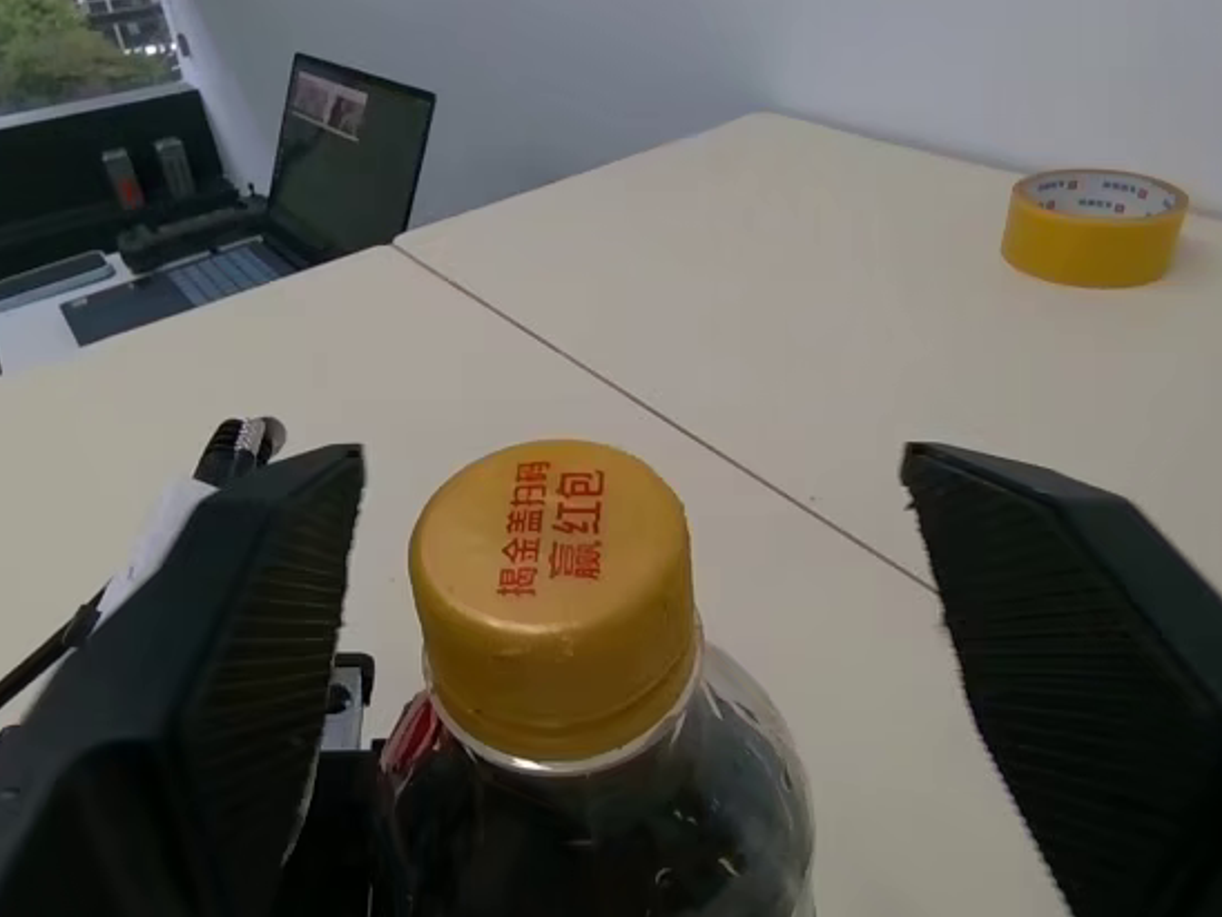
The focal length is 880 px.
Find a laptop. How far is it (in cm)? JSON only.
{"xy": [355, 130], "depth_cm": 95.5}
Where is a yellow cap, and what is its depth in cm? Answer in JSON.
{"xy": [551, 578], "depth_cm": 8.2}
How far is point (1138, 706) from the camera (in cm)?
6.6
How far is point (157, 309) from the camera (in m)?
0.874
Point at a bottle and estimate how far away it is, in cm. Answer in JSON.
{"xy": [587, 768], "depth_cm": 8.5}
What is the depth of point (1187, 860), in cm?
6.2
